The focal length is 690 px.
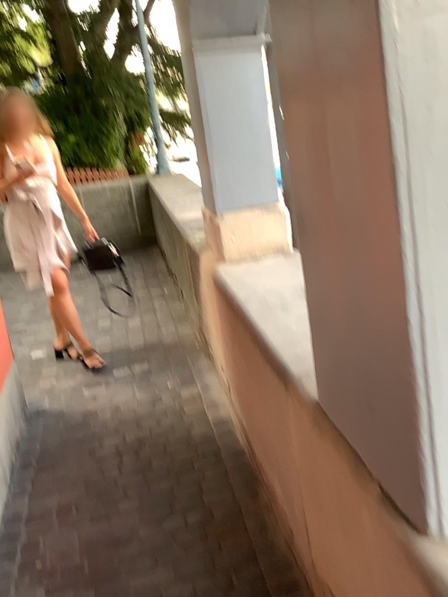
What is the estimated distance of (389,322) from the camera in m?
1.08

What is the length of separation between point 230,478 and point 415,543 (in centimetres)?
168

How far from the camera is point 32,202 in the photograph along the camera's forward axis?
3.94 m

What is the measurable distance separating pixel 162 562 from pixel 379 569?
4.01 feet

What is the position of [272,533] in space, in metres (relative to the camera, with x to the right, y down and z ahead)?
(0.17, 0.79, 2.37)

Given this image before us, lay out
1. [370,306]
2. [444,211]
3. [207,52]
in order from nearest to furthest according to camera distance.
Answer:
[444,211] → [370,306] → [207,52]

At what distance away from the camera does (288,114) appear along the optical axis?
1.39 metres

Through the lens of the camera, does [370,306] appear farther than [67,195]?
No

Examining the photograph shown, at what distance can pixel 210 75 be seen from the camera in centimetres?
296

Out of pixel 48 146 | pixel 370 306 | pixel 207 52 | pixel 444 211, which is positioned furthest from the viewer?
pixel 48 146

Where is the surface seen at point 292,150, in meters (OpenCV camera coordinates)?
(0.14, -0.30, 1.41)

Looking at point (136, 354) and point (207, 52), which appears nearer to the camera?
point (207, 52)

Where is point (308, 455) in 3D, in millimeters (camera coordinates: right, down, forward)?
(207, 384, 1706)

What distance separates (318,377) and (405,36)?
2.73ft

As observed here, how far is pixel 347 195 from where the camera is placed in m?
1.14

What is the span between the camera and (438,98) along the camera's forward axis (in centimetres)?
92

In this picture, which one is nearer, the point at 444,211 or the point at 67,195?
the point at 444,211

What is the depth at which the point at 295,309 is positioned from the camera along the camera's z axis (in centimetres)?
222

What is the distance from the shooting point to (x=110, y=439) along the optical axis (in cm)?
320

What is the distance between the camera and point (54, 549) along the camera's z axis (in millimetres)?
2464

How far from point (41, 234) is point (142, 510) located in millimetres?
1908

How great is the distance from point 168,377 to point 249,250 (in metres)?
1.03

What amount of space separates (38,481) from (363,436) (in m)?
1.97
